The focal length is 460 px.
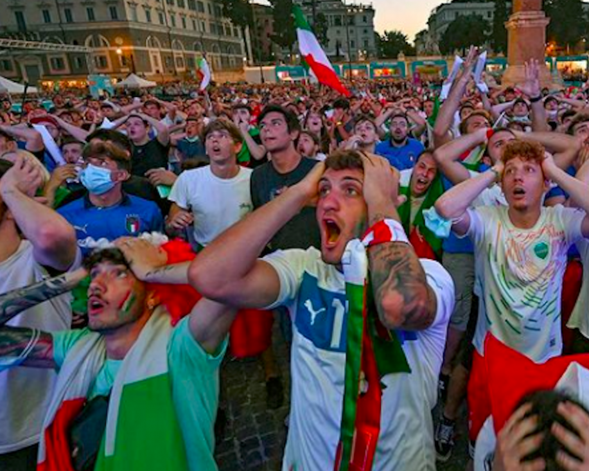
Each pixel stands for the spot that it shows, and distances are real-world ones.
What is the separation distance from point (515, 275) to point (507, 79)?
876 inches

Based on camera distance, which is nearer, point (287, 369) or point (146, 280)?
point (146, 280)

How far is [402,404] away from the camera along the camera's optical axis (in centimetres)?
174

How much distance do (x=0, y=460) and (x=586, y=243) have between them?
365 cm

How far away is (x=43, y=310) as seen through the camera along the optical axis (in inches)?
94.9

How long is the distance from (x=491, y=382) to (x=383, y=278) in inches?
18.5

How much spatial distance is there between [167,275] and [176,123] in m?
8.04

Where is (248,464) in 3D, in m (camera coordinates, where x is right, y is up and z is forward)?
(-0.34, -1.73, 3.42)

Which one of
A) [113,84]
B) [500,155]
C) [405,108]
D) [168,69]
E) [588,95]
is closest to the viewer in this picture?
[500,155]

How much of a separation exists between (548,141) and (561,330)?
1.47 m

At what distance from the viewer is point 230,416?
3996mm

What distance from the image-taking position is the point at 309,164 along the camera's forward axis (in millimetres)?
4439

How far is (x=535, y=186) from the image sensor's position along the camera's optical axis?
2.72m

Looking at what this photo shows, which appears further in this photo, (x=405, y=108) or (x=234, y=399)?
(x=405, y=108)

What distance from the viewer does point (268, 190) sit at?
4266 millimetres

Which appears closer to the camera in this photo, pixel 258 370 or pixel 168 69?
pixel 258 370

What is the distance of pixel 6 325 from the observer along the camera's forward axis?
220 centimetres

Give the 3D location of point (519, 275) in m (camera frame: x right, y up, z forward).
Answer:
(1.36, -0.24, 2.71)

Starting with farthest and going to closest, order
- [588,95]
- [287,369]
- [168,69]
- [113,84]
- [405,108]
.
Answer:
[168,69], [113,84], [588,95], [405,108], [287,369]

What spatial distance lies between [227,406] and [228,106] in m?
10.8

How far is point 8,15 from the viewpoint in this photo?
231 feet

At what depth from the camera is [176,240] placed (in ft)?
7.99

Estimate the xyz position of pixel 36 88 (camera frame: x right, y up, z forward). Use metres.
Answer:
(-29.75, 16.95, 53.67)
